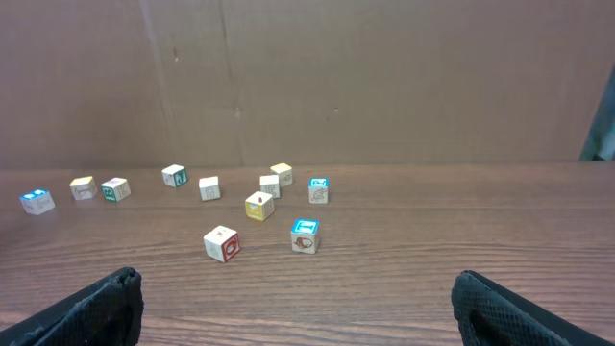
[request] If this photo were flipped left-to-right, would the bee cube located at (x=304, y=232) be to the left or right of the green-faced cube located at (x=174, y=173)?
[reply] Left.
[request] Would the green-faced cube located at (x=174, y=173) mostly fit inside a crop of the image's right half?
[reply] No.
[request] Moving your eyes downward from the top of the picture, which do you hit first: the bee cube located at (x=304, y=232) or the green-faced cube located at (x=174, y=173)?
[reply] The green-faced cube.
